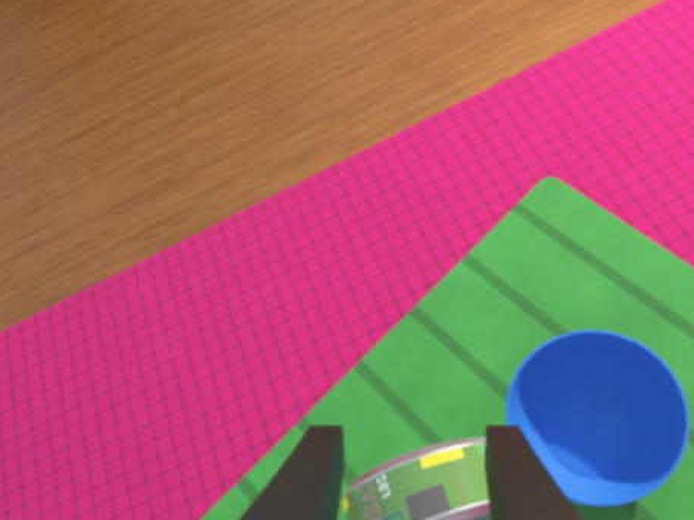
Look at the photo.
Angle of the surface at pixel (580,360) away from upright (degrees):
36°
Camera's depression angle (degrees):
57°
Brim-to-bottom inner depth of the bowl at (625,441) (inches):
1.3 inches
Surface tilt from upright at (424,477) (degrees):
82°
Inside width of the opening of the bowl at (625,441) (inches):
3.3 inches
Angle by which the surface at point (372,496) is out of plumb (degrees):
62°
